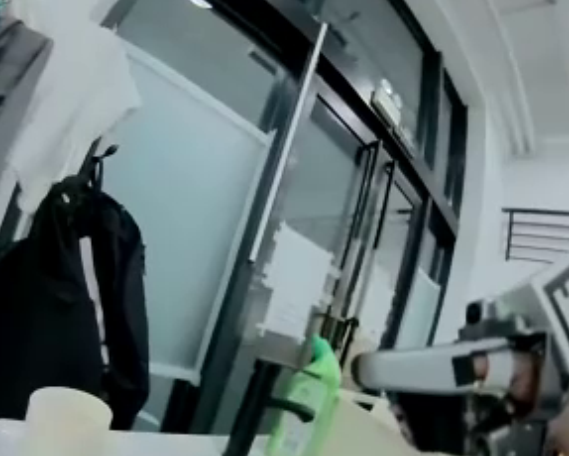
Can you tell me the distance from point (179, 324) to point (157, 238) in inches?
15.10

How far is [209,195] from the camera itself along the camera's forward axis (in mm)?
1331

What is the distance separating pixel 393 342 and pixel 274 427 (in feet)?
7.076

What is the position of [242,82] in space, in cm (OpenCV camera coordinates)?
(-19.0, -75.7, 154.5)

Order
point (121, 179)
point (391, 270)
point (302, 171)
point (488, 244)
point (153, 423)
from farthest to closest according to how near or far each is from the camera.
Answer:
point (488, 244)
point (391, 270)
point (302, 171)
point (121, 179)
point (153, 423)

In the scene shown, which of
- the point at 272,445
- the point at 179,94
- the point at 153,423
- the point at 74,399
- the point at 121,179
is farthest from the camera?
the point at 179,94

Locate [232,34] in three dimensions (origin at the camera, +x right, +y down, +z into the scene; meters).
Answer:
(-0.228, -1.036, 1.533)

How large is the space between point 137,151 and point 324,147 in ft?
3.615

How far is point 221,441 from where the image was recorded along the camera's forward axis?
413mm

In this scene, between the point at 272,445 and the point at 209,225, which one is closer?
the point at 272,445

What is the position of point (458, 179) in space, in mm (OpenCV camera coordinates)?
(2086, -650, 3591)

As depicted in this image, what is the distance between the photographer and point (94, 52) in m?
0.578

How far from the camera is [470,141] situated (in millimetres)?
3757

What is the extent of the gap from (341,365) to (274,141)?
1410 millimetres

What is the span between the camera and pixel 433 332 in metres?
2.995

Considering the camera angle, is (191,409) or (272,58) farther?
(272,58)

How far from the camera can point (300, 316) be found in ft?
5.393

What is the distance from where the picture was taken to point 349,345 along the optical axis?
73.19 inches

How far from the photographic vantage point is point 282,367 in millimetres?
433

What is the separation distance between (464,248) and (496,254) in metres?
0.574

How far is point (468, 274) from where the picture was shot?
10.107 ft

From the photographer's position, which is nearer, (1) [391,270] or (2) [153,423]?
(2) [153,423]

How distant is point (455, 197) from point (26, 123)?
394.2 cm
